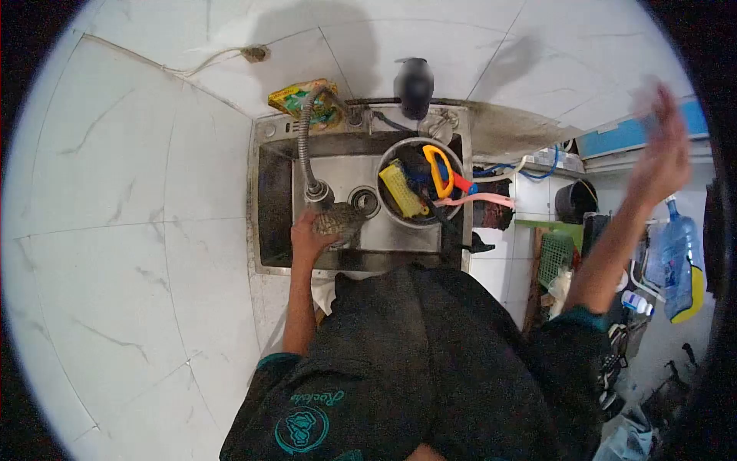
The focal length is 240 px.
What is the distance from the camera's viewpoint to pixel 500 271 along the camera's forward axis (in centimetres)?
126.8

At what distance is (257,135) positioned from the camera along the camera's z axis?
0.585 meters

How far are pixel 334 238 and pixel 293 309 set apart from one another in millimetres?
185

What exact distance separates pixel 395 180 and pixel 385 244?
1.315ft

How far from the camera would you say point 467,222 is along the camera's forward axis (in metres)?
0.537

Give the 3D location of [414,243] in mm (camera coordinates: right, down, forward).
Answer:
(180, 18, 807)

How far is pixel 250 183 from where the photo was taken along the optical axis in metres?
0.613

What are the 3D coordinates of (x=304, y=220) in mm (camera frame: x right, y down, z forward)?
(-126, -40, 502)

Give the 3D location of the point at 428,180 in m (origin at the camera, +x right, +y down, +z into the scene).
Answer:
(0.151, -0.134, 0.521)

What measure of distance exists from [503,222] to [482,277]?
0.360m

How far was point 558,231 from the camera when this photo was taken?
0.918 meters

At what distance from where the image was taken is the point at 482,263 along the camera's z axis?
51.42 inches

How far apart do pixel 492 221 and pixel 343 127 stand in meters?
1.076

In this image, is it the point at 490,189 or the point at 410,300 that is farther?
the point at 490,189

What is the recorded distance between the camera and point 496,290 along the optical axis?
128.2 centimetres

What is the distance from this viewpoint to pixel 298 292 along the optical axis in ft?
1.489

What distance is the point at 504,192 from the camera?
1.181 meters

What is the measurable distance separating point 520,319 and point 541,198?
2.567ft

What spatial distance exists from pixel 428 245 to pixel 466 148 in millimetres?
363
